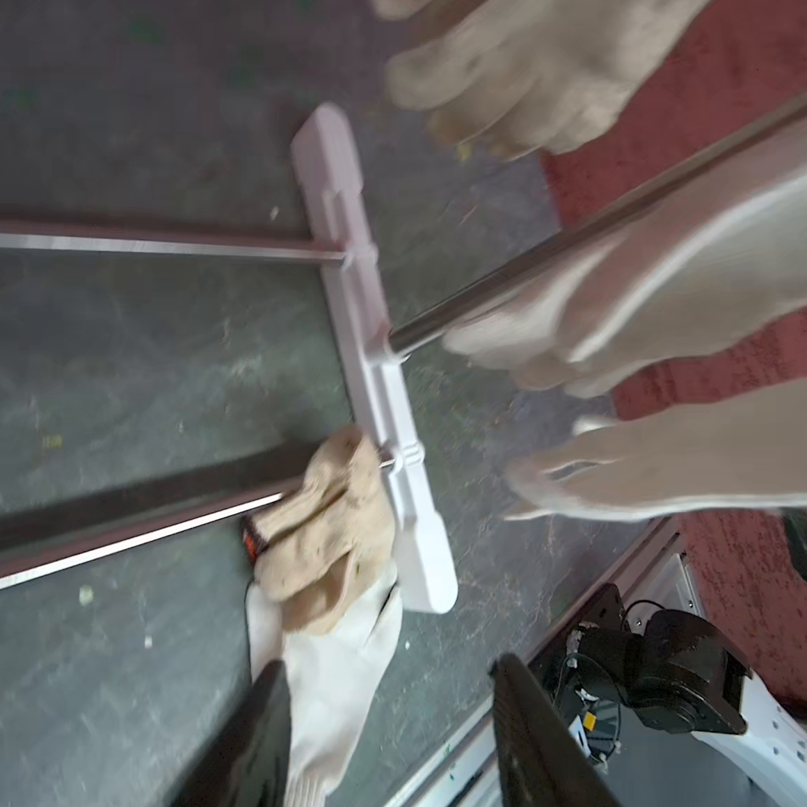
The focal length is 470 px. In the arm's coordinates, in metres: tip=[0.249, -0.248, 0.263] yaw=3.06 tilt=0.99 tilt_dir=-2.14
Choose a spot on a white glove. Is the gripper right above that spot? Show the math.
White glove: pixel (339, 662)
Going straight down, the gripper lands at: (158, 628)
Gap right in the image ≈ 0.124 m
Gap up in the image ≈ -0.025 m
Image right, in the arm's axes = (cos(yaw), sin(yaw)) = (cos(3.06), sin(3.06)) = (-0.997, 0.082)
Image up, in the arm's axes = (-sin(yaw), cos(yaw)) = (-0.082, -0.997)
Move = gap right × image right + gap up × image up = 0.124 × (-0.997, 0.082) + (-0.025) × (-0.082, -0.997) = (-0.122, 0.035) m
Target = tip + move = (0.249, -0.248) + (-0.122, 0.035) = (0.127, -0.213) m
Length of the move = √((-0.122)² + 0.035²) = 0.127 m
Lined up (within 0.02 m)? 0.127 ≥ 0.02, so no
